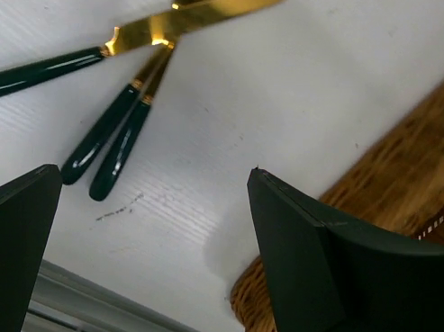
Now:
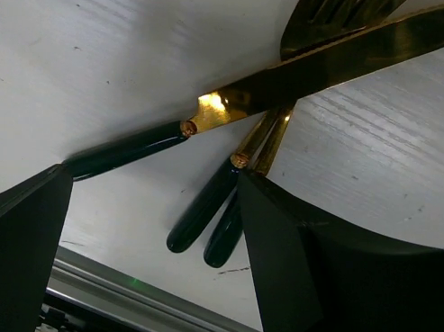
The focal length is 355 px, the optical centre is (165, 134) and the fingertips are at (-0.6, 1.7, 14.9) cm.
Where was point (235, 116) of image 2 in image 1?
[142, 43]
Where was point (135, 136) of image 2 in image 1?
[58, 57]
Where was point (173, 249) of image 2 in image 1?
[66, 180]
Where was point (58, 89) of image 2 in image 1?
out of view
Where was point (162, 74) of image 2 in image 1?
[91, 7]
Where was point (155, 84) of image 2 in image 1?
[83, 15]
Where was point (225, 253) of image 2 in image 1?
[109, 186]
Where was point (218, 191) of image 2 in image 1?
[116, 114]
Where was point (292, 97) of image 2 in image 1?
[179, 34]
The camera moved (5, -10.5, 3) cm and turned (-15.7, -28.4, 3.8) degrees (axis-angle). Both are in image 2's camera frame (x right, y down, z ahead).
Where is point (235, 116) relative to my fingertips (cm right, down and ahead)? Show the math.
In image 1: (142, 43)
Lens distortion: small
Corrected for the turn = (142, 43) rotated by (15.7, 28.4, -3.8) degrees = (327, -94)
Shift in y = -94 − 116 = -210 px
Pixels from centre = -94 − 134 = -228 px
Depth = (focal length × move down − pixels from centre × move ahead) ÷ shift = (355 × (-10.5) − (-228) × 3) ÷ (-210) = (-3727.5 − (-684)) ÷ (-210) = -3043.5 ÷ (-210) = 14.5 cm
Right of the camera = (x − centre x) × depth ÷ focal length = (235 − 165) × 14.5 ÷ 355 = 2.9 cm
Down from the camera = (y − centre y) × depth ÷ focal length = (116 − 134) × 14.5 ÷ 355 = -0.7 cm
From the fingertips = (right, down, depth) − fingertips = (2.9, -0.7, 14.5) − (-0.6, 1.7, 14.9) = (3.5, -2.4, -0.4) cm
Is that point where the fingertips would close? no
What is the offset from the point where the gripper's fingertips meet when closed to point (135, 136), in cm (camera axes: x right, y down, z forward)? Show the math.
In image 1: (58, 57)
Lens distortion: small
Corrected for the turn = (58, 57) rotated by (15.7, 28.4, -3.8) degrees = (229, -50)
Shift in y = -50 − 136 = -186 px
Pixels from centre = -50 − 134 = -184 px
Depth = (focal length × move down − pixels from centre × move ahead) ÷ shift = (355 × (-10.5) − (-184) × 3) ÷ (-186) = (-3727.5 − (-552)) ÷ (-186) = -3175.5 ÷ (-186) = 17.1 cm
Right of the camera = (x − centre x) × depth ÷ focal length = (135 − 165) × 17.1 ÷ 355 = -1.4 cm
Down from the camera = (y − centre y) × depth ÷ focal length = (136 − 134) × 17.1 ÷ 355 = 0.1 cm
From the fingertips = (right, down, depth) − fingertips = (-1.4, 0.1, 17.1) − (-0.6, 1.7, 14.9) = (-0.8, -1.6, 2.2) cm
Is that point where the fingertips would close? no
